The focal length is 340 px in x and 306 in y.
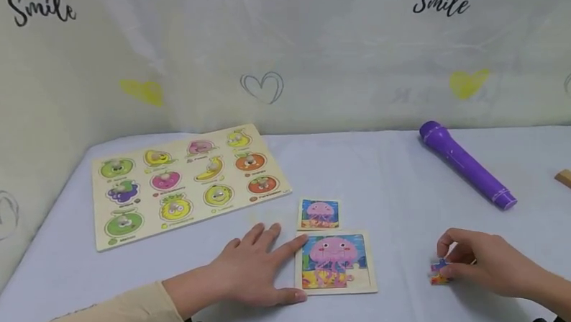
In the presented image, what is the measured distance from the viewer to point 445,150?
591mm

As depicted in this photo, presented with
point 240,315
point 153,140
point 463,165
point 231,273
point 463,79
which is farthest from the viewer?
point 153,140

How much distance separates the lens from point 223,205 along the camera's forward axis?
1.826ft

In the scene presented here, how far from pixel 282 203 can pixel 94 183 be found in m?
0.321

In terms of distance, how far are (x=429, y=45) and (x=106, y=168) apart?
0.615 metres

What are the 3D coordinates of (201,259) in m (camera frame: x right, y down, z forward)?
(-0.116, 0.152, 0.478)

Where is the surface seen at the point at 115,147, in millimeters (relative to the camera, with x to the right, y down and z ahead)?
(-315, -25, 693)

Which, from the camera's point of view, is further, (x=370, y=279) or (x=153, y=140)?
(x=153, y=140)

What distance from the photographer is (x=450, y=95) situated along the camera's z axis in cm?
64.5

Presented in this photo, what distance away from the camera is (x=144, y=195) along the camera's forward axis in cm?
58.9

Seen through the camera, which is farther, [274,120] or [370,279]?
[274,120]

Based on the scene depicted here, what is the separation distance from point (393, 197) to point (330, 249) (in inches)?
6.15

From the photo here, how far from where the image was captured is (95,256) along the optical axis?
51.0 centimetres

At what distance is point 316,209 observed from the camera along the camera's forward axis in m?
0.533

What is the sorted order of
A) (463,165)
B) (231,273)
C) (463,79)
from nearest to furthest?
(231,273)
(463,165)
(463,79)

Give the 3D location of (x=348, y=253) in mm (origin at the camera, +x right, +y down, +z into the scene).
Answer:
(89, 146, 464)

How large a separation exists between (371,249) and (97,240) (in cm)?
39.9

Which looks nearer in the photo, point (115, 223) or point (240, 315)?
point (240, 315)

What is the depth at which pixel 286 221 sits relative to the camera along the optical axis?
0.524 meters

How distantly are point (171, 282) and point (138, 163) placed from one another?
1.214ft

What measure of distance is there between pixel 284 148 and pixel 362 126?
0.175 meters

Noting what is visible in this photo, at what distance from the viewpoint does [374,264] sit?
0.445m

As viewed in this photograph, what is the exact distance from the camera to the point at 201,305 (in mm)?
339
